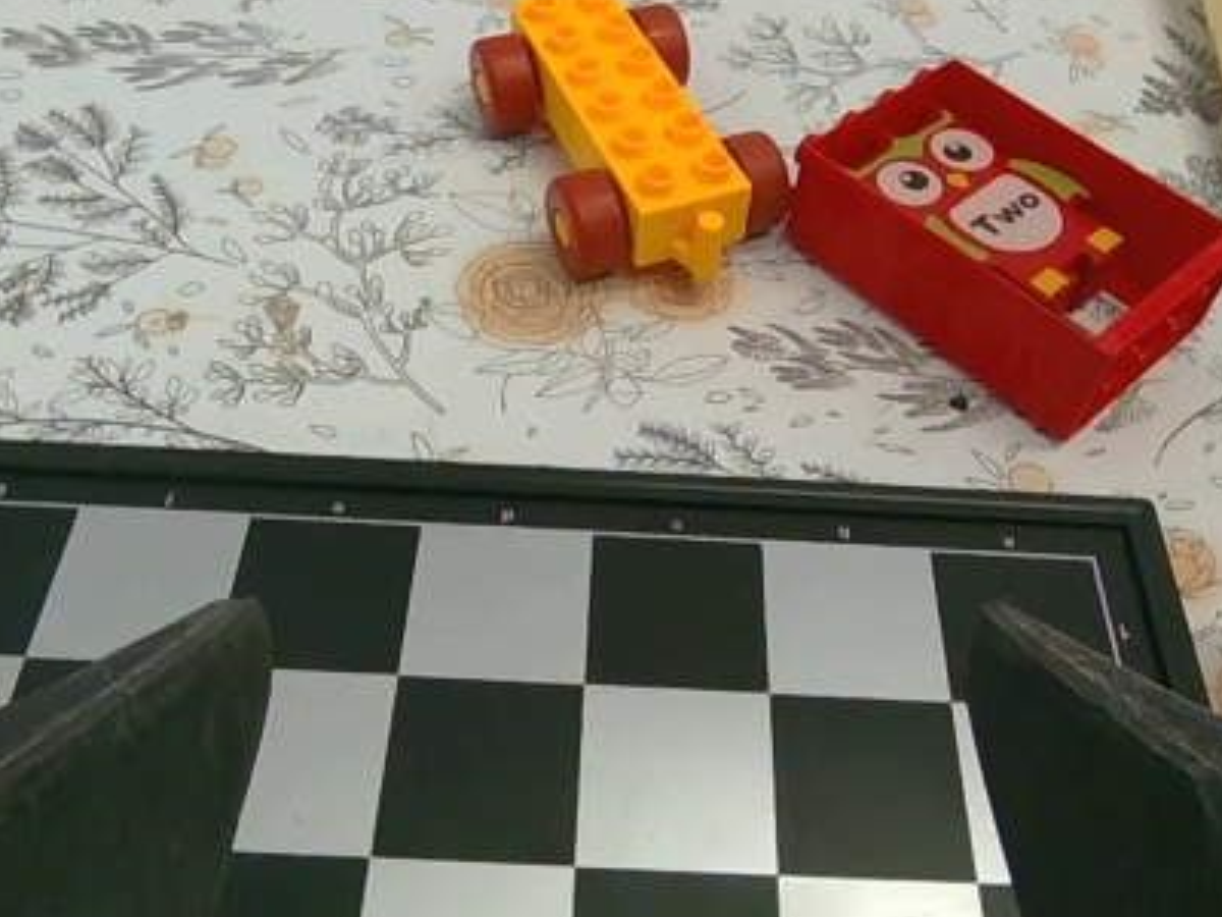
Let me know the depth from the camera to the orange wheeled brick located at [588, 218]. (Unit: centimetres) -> 30.4
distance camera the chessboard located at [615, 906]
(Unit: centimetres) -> 20.4
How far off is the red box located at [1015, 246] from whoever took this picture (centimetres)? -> 30.7
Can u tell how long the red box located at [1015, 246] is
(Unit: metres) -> 0.103
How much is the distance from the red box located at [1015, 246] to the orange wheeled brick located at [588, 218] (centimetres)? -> 11.0
